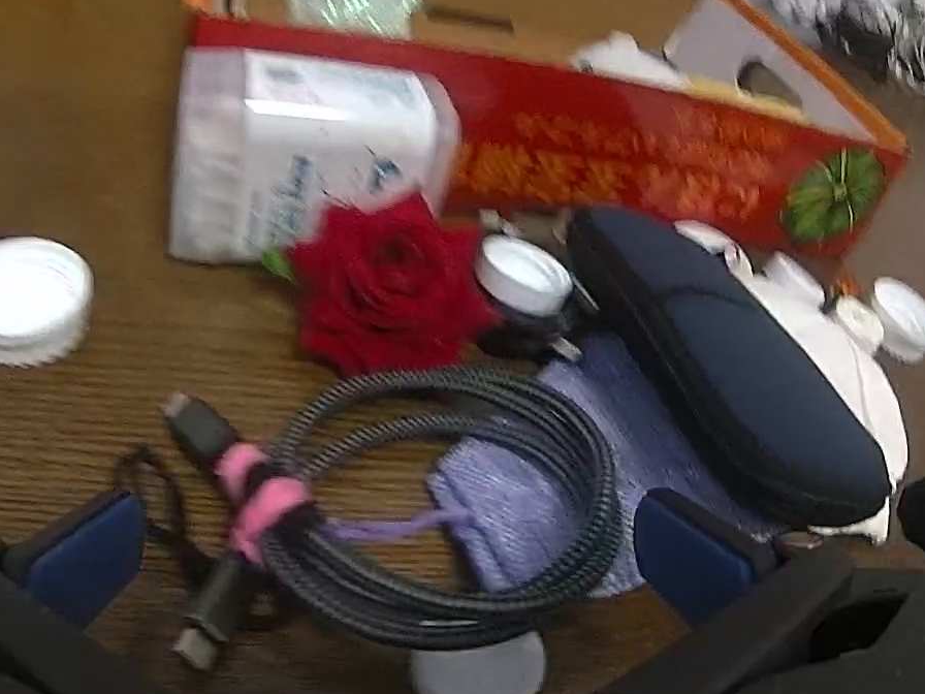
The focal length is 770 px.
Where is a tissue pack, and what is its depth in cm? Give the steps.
Location: (302, 152)
Edge pixels: (174, 153), (448, 173)
Span in the image = sqrt((448 - 174)^2 + (173 - 153)^2) = 275 px
Real span: about 8.2 cm
Depth = focal length * real span / span in the image = 770 * 8.2 / 275 = 23.0 cm
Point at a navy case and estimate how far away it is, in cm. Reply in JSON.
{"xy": [726, 358], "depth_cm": 18.8}
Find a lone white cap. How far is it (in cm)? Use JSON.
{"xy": [19, 296], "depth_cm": 20.1}
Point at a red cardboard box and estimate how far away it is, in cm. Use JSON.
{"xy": [602, 131], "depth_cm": 27.7}
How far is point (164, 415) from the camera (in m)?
0.200
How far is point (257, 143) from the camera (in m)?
0.214
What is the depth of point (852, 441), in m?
0.178
